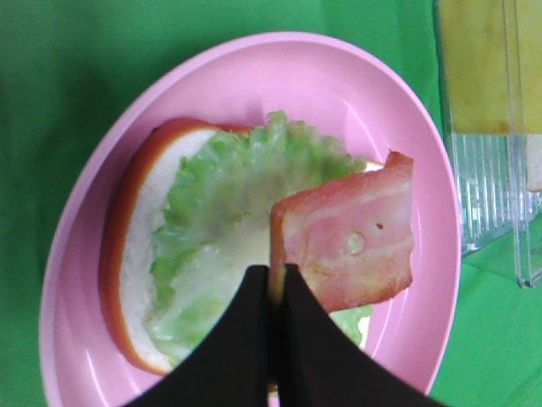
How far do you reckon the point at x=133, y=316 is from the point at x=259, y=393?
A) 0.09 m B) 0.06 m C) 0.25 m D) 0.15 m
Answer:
A
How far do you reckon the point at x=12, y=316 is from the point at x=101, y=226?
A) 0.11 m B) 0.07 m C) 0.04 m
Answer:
C
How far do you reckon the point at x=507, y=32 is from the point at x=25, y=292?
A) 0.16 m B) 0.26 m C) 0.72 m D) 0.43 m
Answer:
B
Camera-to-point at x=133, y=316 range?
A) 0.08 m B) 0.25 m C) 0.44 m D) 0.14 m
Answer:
D
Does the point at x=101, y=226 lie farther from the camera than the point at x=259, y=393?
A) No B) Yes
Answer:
B
